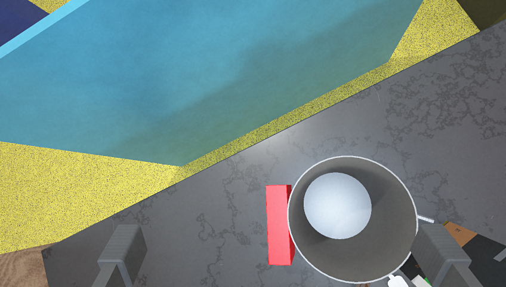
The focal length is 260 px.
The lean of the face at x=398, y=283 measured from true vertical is 90 deg.
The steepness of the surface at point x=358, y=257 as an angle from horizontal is 88 deg.
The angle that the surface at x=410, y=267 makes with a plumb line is 10 deg.
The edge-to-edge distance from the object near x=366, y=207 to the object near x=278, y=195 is 0.012 m.
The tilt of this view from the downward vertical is 16 deg.
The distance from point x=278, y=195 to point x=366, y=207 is 0.147 m.
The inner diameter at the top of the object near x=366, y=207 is 0.119 m.
